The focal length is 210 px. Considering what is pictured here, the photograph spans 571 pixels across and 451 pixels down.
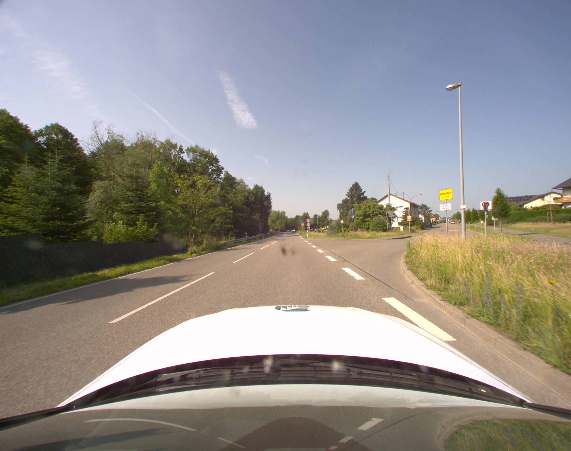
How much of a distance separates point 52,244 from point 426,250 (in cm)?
1388

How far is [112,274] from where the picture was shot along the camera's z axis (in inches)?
303

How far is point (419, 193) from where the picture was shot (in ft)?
108

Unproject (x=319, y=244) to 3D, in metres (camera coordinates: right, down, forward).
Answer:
(2.27, 1.57, 16.37)

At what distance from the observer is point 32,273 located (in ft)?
26.2

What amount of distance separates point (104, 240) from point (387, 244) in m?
18.6

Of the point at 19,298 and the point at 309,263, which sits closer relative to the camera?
the point at 19,298

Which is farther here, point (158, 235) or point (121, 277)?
point (158, 235)

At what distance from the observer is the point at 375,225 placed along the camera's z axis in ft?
103

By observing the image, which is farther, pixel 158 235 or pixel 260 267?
pixel 158 235

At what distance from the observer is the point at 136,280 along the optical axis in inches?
271

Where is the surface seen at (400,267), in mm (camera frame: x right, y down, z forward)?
(3433, 1305, 6607)

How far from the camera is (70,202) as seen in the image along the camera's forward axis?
32.9 feet

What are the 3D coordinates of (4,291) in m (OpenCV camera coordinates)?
(-7.60, 1.76, 5.69)

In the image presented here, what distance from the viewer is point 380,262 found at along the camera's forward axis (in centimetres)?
763

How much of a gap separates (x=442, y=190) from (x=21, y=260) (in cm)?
1932

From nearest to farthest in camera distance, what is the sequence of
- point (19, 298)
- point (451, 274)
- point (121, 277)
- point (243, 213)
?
point (451, 274)
point (19, 298)
point (121, 277)
point (243, 213)

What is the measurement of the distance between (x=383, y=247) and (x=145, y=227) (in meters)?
14.9

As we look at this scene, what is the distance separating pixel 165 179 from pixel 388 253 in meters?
21.3

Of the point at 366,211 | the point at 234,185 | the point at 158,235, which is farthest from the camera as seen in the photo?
the point at 234,185

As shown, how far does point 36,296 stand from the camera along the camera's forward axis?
551cm

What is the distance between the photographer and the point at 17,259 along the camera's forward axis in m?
7.54

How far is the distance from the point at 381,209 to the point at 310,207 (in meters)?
10.8
